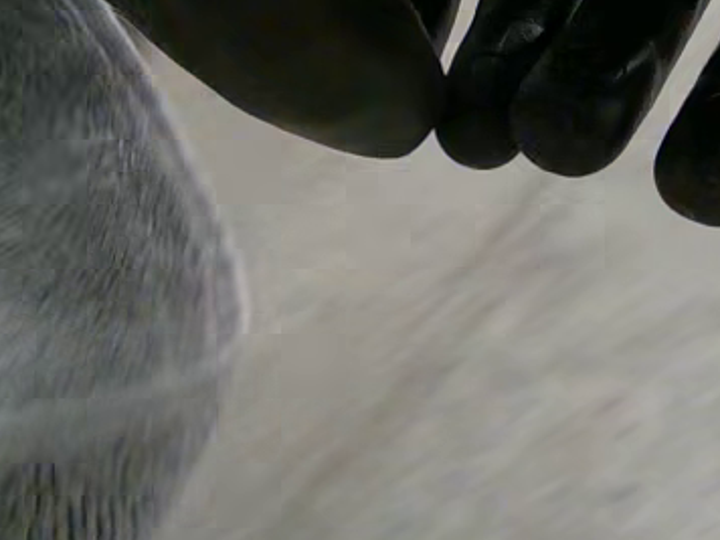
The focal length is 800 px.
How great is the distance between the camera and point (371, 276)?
633 mm

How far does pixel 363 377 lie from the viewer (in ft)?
1.957

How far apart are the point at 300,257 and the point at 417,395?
0.153 m

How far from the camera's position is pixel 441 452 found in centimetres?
55.9

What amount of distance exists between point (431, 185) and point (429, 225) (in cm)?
3.9

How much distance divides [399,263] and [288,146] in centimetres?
15.8

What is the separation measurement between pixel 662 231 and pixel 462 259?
0.519 feet

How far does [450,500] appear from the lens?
0.544m

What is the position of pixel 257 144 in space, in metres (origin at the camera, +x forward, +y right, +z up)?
(0.716, -0.088, 0.111)

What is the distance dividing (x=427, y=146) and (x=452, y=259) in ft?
0.368

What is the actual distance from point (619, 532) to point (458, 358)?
163 mm

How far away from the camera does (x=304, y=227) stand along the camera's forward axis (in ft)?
2.190

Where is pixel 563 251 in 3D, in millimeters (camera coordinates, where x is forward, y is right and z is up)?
(607, 158, 14)

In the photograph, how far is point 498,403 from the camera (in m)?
0.565

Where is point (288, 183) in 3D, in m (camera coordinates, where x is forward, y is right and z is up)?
(0.690, -0.059, 0.075)

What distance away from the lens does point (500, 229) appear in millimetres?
628

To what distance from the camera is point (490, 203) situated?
2.101 ft

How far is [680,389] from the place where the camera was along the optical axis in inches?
21.27
